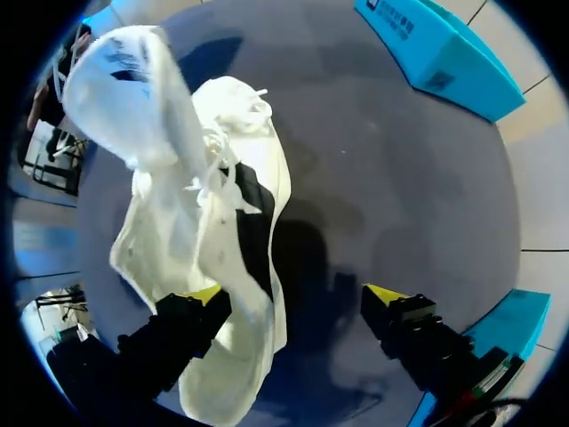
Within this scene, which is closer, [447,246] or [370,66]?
[447,246]

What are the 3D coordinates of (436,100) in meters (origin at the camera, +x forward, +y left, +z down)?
(0.204, -0.237, -0.201)

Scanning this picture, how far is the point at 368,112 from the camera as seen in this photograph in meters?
0.194

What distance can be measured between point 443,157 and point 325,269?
22.4cm

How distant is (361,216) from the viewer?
183 millimetres

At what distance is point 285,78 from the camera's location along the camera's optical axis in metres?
0.195

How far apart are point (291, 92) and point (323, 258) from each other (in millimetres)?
197

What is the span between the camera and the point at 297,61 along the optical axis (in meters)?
0.199

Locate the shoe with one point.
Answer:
[239, 231]

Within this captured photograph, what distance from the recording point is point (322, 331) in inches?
6.78

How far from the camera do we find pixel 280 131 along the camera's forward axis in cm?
18.8

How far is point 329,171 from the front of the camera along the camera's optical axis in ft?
0.609

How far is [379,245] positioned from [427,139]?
0.546 ft

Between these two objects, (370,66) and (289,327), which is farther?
(370,66)

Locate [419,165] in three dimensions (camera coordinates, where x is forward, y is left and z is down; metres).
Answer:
(0.191, -0.152, -0.066)

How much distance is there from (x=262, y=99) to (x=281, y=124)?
4.7cm

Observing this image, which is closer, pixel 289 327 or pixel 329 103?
pixel 289 327

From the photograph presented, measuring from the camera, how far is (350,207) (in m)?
0.183
